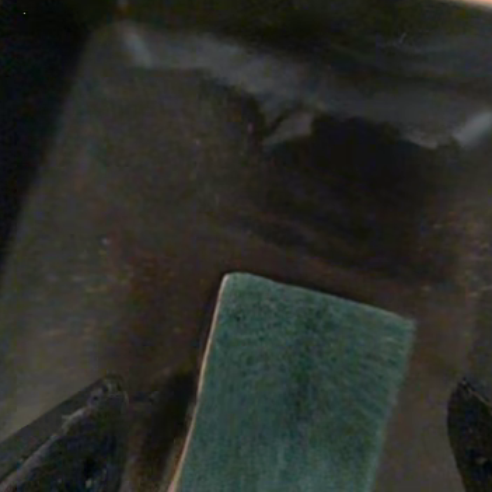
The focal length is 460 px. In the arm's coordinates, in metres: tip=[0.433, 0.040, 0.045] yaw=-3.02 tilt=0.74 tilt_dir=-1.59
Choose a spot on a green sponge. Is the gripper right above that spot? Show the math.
Green sponge: pixel (300, 387)
Where the gripper would land: (265, 390)
Gap right in the picture: about 0.012 m
Gap up in the picture: about 0.002 m
Picture right, in the arm's axes = (cos(yaw), sin(yaw)) = (cos(-3.02), sin(-3.02)) = (-0.993, -0.121)
Picture up, in the arm's axes = (-sin(yaw), cos(yaw)) = (0.121, -0.993)
Move = gap right * picture right + gap up * picture up = 0.012 * (-0.993, -0.121) + 0.002 * (0.121, -0.993) = (-0.012, -0.003) m
Target = tip + move = (0.433, 0.040) + (-0.012, -0.003) = (0.421, 0.037) m
Distance to move = sqrt((-0.012)^2 + (-0.003)^2) = 0.012 m
Lined up (within 0.02 m)? 0.012 < 0.02, so yes
